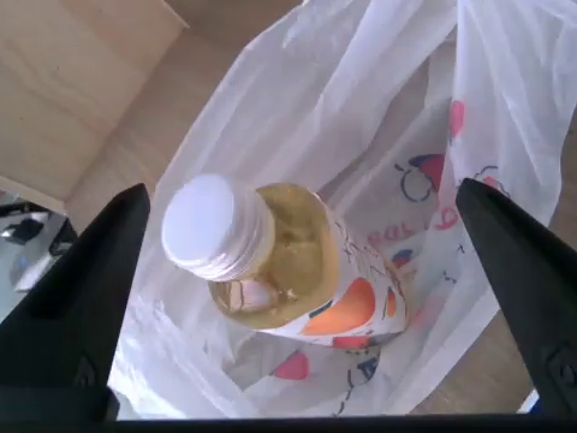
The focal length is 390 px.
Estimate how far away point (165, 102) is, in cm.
57.0
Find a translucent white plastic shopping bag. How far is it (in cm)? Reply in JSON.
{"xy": [392, 98], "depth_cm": 34.3}
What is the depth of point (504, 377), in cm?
24.3
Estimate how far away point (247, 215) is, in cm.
15.7
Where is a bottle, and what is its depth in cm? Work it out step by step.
Location: (303, 283)
Opposite edges: (235, 320), (332, 213)
Size in the image = sqrt((332 - 235)^2 + (320 - 213)^2) = 144 px
Real size: about 6.7 cm
Depth = focal length * real size / size in the image = 390 * 6.7 / 144 = 18.1 cm
